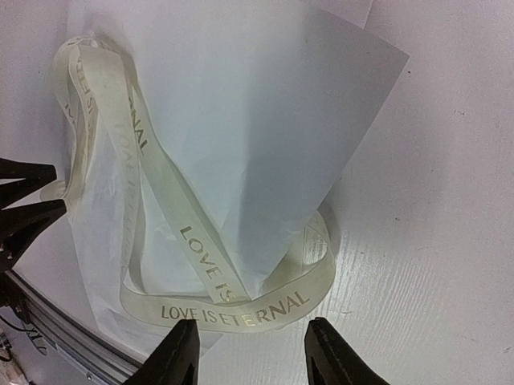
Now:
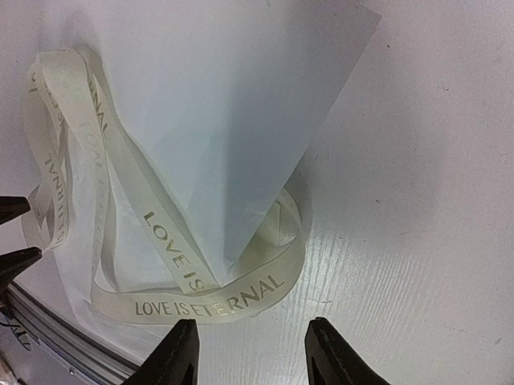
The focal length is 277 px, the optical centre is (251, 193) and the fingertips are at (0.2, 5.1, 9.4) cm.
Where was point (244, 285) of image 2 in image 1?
[273, 299]
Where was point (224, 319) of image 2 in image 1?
[251, 329]
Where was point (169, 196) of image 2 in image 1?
[206, 214]
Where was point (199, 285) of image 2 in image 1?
[230, 296]
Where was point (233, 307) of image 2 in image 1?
[261, 319]
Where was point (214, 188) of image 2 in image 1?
[251, 208]
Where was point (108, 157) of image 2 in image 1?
[145, 174]
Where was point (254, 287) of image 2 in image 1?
[282, 302]
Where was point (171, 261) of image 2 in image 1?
[204, 272]
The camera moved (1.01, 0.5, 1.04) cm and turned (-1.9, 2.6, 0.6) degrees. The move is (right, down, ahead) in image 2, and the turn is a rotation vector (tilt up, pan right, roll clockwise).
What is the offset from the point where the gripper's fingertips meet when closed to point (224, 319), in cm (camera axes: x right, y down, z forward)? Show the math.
In image 1: (251, 329)
Lens distortion: too large to triangulate
Depth ≈ 14.3 cm
Right of the camera ≈ -1.5 cm
Down from the camera ≈ 7.1 cm
From the fingertips = (right, down, depth) − fingertips = (-1.5, 7.1, 14.3) − (0.2, 5.1, 9.4) = (-1.7, 2.0, 4.9) cm
If I closed now, would that point be between the fingertips? no
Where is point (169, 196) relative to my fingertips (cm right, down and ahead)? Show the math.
In image 1: (206, 214)
Lens distortion: small
With the camera's turn undone = (206, 214) rotated by (1.9, -2.6, -0.6) degrees = (193, 205)
Disparity in x = 193 − 169 = 24 px
Pixels from centre = 193 − 251 = -58 px
Depth = (focal length × move right − pixels from centre × move ahead) ÷ disparity = (277 × 1.01 − (-58) × 1.04) ÷ 24 = (279.77 − (-60.32)) ÷ 24 = 340.09 ÷ 24 = 14.2 cm
Right of the camera = (x − centre x) × depth ÷ focal length = (169 − 251) × 14.2 ÷ 277 = -4.2 cm
Down from the camera = (y − centre y) × depth ÷ focal length = (196 − 193) × 14.2 ÷ 277 = 0.2 cm
From the fingertips = (right, down, depth) − fingertips = (-4.2, 0.2, 14.2) − (0.2, 5.1, 9.4) = (-4.4, -4.9, 4.8) cm
If I closed now, would that point be between the fingertips? no
